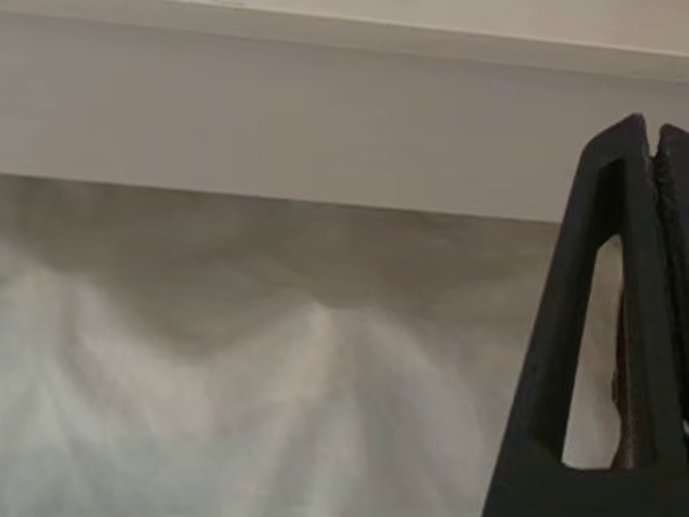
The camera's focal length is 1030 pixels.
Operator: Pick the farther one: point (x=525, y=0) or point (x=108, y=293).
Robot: point (x=108, y=293)
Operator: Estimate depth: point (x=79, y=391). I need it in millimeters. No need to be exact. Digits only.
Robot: 761
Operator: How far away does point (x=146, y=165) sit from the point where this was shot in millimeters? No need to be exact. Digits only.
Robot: 530
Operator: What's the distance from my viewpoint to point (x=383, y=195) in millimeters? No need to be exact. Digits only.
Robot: 525
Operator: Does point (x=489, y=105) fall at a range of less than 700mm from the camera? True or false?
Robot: true
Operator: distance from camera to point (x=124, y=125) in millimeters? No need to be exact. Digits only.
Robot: 516
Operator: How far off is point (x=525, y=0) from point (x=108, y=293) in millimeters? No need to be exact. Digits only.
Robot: 384
